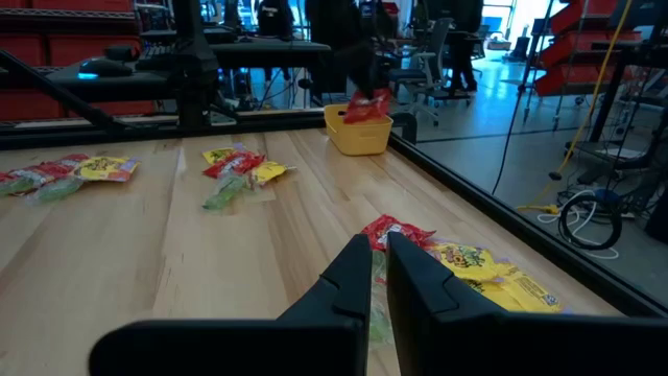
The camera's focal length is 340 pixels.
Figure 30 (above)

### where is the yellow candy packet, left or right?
right

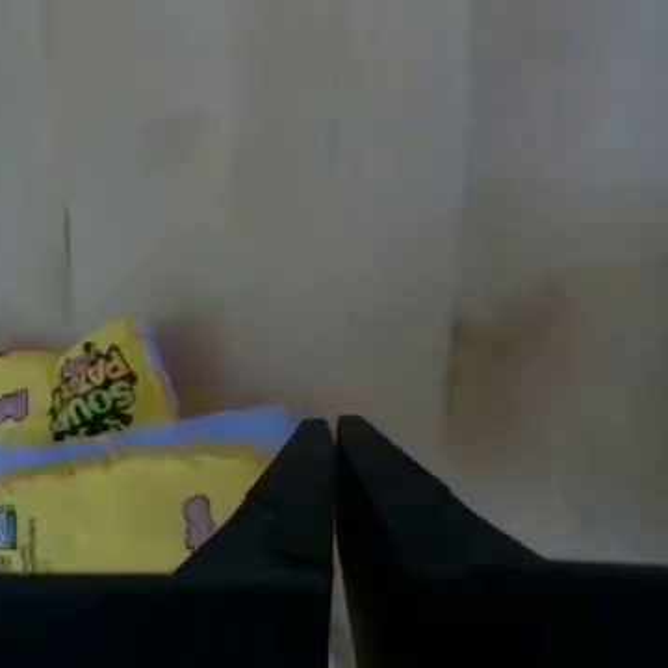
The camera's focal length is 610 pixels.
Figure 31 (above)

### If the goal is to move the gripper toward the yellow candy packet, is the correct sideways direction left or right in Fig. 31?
left

